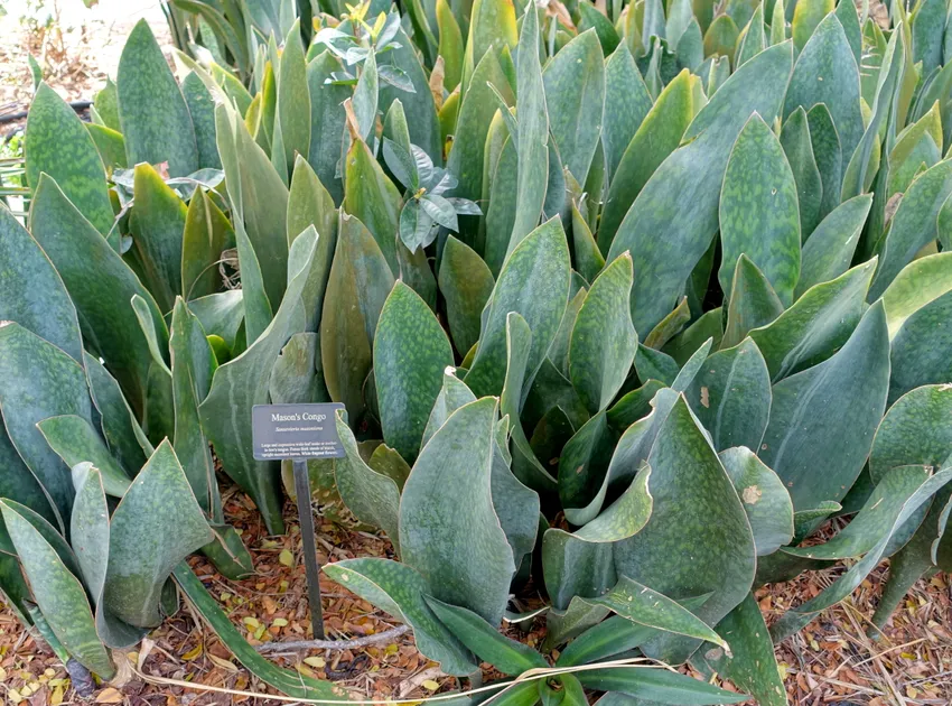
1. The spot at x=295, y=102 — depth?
2.42 meters
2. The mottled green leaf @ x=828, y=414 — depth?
2.10 meters
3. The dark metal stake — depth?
2.10 meters
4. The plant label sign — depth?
1.96 meters
